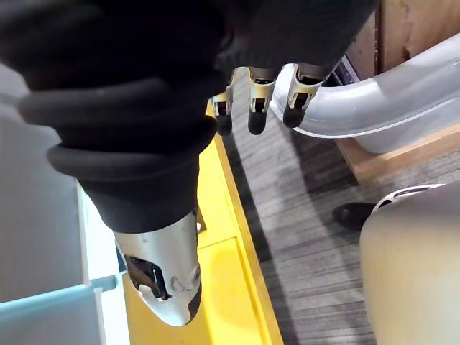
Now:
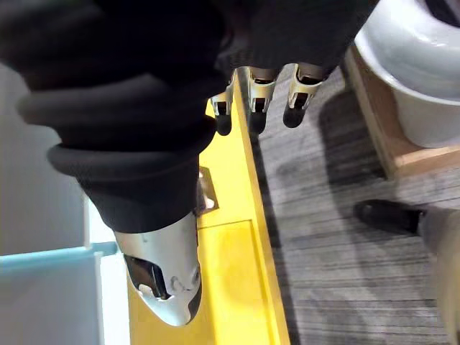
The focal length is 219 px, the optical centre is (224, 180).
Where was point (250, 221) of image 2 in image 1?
[235, 238]
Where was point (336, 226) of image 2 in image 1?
[320, 232]
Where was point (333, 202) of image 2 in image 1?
[314, 210]
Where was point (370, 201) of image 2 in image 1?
[346, 205]
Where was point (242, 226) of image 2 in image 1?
[229, 244]
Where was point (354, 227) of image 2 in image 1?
[336, 231]
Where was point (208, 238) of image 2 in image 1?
[199, 259]
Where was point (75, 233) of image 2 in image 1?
[74, 272]
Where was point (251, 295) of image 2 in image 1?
[243, 309]
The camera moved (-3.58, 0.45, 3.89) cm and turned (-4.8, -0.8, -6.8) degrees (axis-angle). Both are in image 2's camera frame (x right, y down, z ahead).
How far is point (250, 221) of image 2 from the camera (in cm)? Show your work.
Match in image 1: (235, 238)
Lens distortion: small
Without the rotation = (235, 238) rotated by (4.8, 0.8, 6.8) degrees = (232, 220)
Shift in x = 232 - 250 = -18 px
Pixels from centre = 232 - 224 = 8 px
Depth = (focal length * move right - pixels from centre * move ahead) / shift = (219 * (-3.58) - 8 * 3.89) / (-18) = (-784.02 - 31.12) / (-18) = -815.14 / (-18) = 45.3 cm
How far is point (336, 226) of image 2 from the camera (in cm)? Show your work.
Match in image 1: (320, 232)
Lens distortion: small
Without the rotation = (320, 232) rotated by (4.8, 0.8, 6.8) degrees = (316, 224)
Shift in x = 316 - 336 = -20 px
Pixels from centre = 316 - 224 = 92 px
Depth = (focal length * move right - pixels from centre * move ahead) / shift = (219 * (-3.58) - 92 * 3.89) / (-20) = (-784.02 - 357.88) / (-20) = -1141.9 / (-20) = 57.1 cm
